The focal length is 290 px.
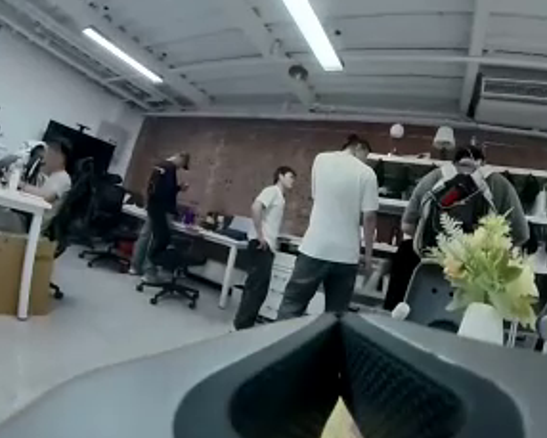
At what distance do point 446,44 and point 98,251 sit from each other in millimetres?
4991

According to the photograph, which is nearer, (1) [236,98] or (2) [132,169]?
(1) [236,98]

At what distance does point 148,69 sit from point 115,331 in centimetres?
329.9

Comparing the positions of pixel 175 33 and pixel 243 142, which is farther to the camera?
pixel 243 142

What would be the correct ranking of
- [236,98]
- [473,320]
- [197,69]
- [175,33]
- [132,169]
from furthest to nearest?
[132,169], [236,98], [197,69], [175,33], [473,320]

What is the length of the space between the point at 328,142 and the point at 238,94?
1933 millimetres

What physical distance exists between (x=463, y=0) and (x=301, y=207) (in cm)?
299.5

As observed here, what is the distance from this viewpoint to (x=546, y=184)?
1914 millimetres

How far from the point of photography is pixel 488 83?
2.120m

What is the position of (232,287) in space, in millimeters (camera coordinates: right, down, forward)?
(-552, 911, 3901)

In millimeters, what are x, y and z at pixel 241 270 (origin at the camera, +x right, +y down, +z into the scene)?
(-417, 673, 3850)

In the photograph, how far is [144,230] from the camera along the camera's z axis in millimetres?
3762

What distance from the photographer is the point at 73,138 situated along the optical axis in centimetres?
449.1

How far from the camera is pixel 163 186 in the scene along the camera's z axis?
3.437 meters

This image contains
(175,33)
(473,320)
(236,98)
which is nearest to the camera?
(473,320)

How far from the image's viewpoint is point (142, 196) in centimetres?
536.7

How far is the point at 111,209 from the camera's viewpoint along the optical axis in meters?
4.008

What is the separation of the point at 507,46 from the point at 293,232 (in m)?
3.288

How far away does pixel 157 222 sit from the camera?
10.642 feet

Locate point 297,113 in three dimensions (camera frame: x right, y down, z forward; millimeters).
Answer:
(317, -1549, 4068)

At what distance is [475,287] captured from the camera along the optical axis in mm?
335

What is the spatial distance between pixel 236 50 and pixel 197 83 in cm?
149.2

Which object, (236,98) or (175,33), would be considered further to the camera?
(236,98)
